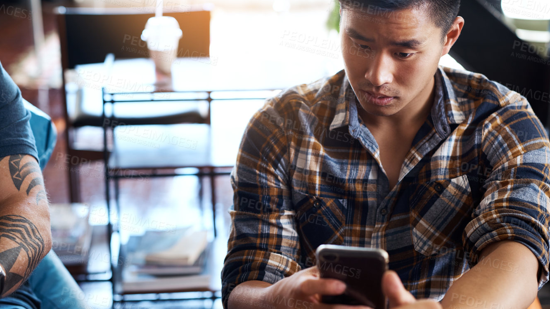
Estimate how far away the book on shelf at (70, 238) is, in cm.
212.7
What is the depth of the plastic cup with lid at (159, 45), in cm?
205.3
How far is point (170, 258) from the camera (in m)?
1.95
